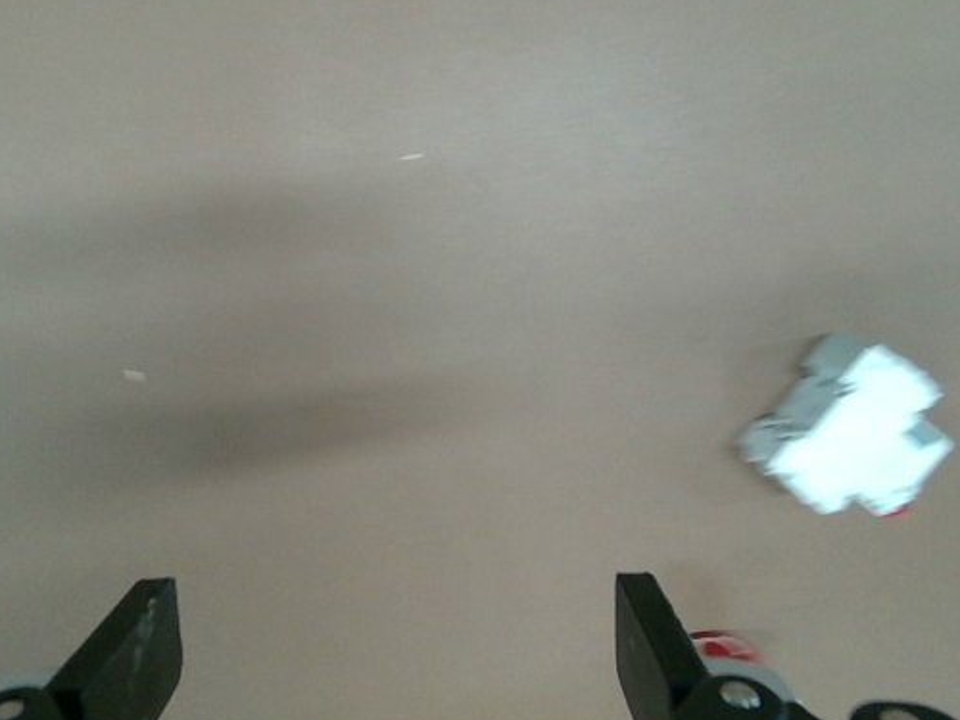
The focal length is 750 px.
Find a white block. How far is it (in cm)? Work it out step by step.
Location: (845, 425)
Edge pixels: (800, 502), (907, 359)
Size in the image = √((907 − 800)² + (502 − 359)²) = 179 px
Real size ≈ 8.3 cm
Depth = focal length × real size / size in the image = 750 × 8.3 / 179 = 34.8 cm
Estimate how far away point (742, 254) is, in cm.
36.4
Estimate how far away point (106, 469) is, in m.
0.360
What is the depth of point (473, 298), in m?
0.359
